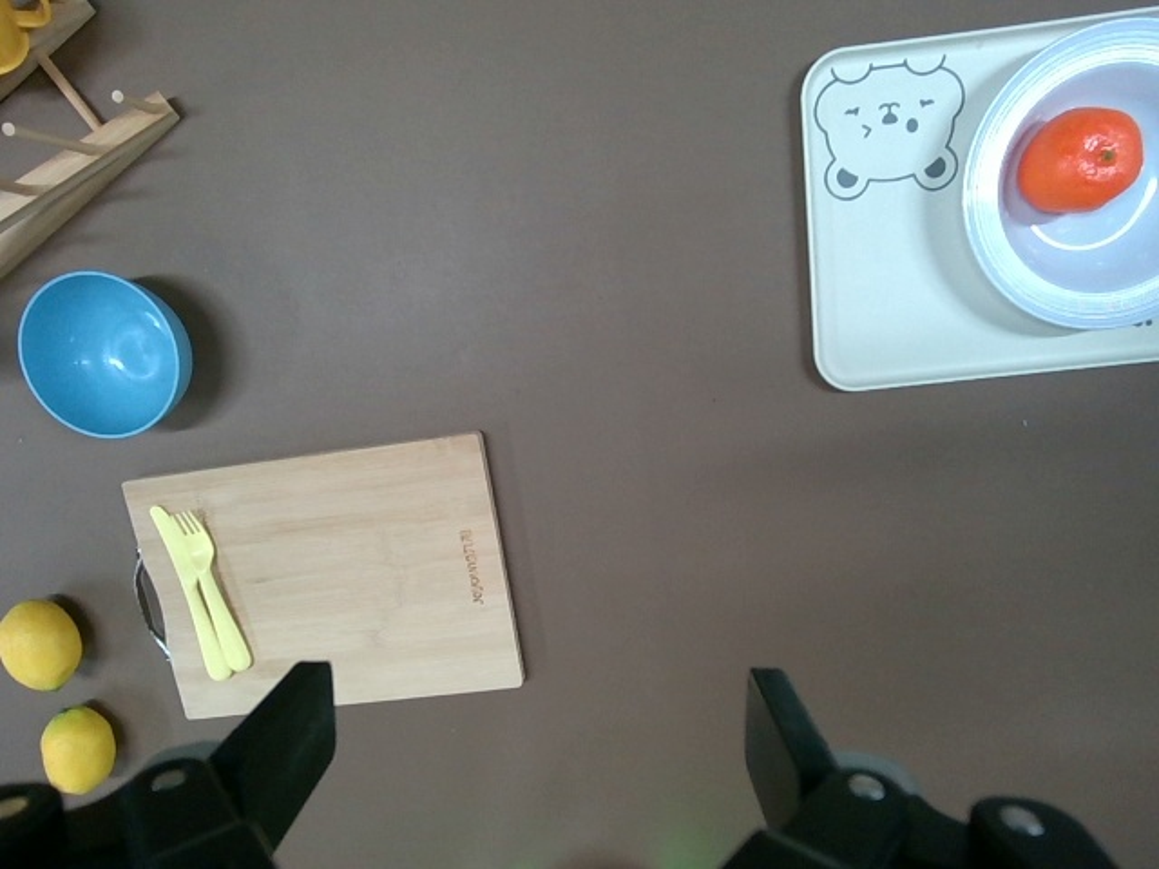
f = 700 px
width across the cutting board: 0.324 meters
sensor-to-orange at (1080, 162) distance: 0.504 meters
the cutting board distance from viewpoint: 0.627 meters
